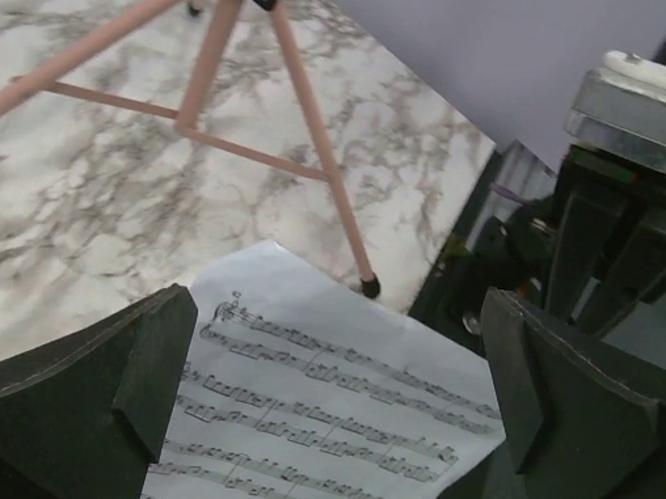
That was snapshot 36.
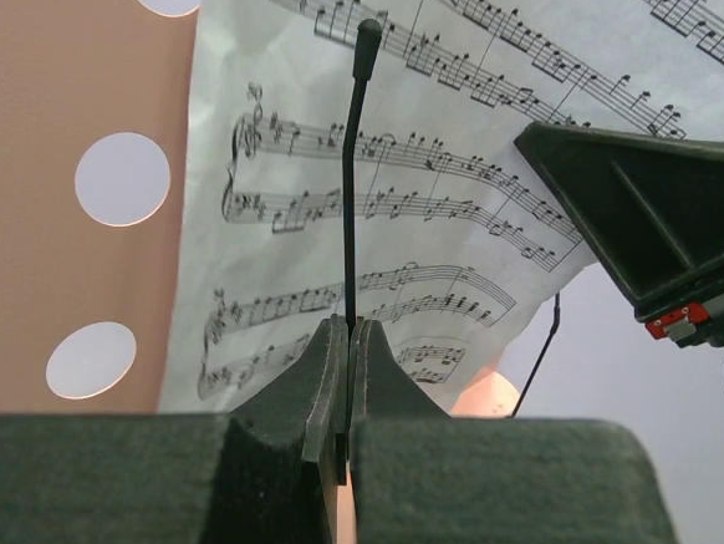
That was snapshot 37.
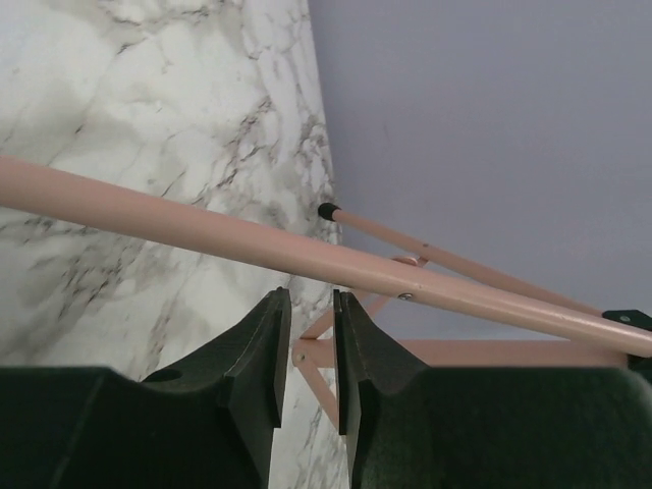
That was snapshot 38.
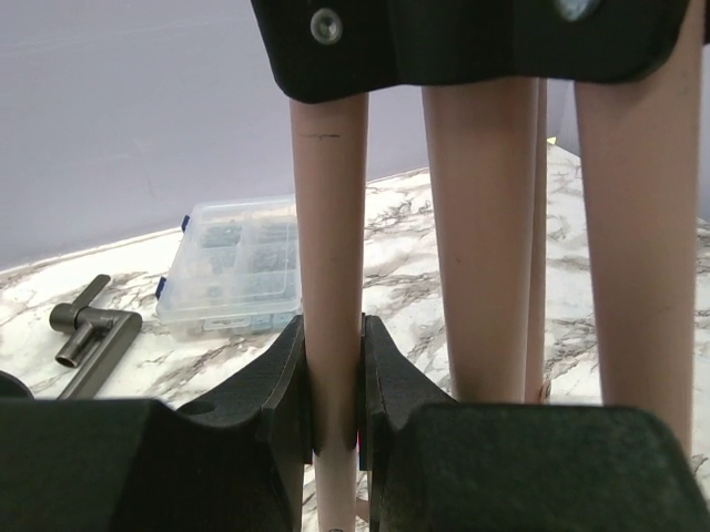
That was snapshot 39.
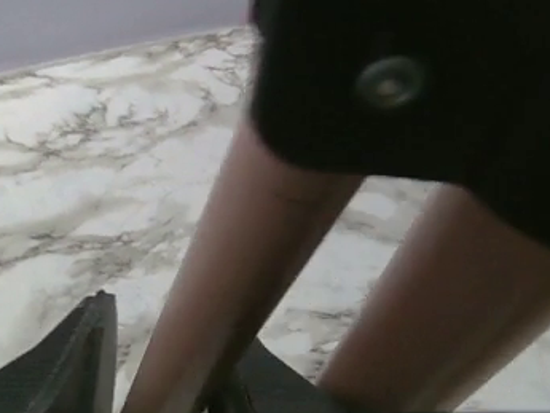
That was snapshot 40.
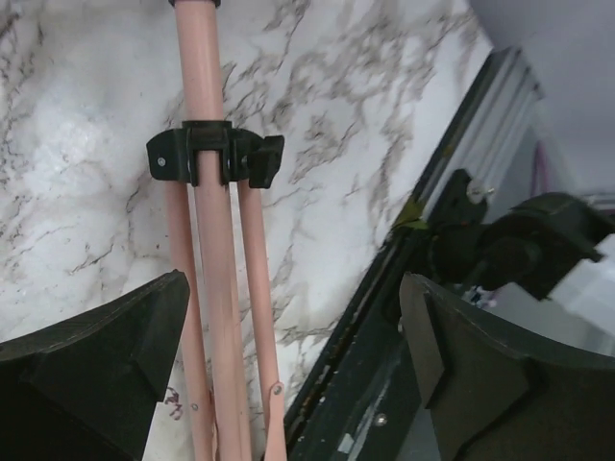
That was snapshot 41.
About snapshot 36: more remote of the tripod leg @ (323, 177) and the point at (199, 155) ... the point at (199, 155)
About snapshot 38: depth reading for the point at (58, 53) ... 15.2 centimetres
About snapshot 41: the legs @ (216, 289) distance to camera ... 18.6 centimetres
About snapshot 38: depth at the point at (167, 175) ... 21.0 centimetres
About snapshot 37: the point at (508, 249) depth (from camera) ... 23.1 centimetres
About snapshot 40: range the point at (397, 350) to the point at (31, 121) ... 48.7 centimetres
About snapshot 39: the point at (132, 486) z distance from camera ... 3.1 centimetres
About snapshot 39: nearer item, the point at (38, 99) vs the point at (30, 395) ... the point at (30, 395)
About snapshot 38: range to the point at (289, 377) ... 35.4 centimetres
